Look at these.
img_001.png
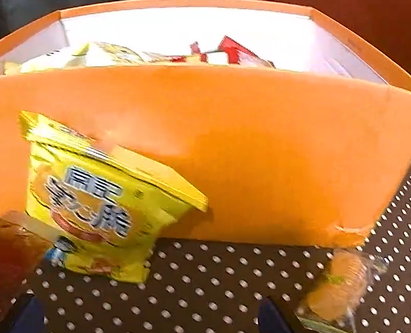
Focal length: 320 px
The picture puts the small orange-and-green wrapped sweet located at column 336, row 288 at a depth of 13.8 centimeters.
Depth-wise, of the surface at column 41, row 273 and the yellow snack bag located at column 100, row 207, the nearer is the yellow snack bag located at column 100, row 207.
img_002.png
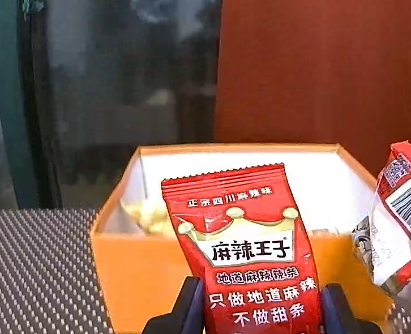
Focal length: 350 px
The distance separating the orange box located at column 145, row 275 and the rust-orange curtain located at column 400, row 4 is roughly 45.8 centimeters.
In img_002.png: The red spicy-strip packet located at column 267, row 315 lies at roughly 10.5 centimeters from the camera.
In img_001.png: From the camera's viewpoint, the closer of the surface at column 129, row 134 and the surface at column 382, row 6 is the surface at column 129, row 134.
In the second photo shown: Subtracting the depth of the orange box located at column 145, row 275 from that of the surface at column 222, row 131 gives 19.0 centimeters.
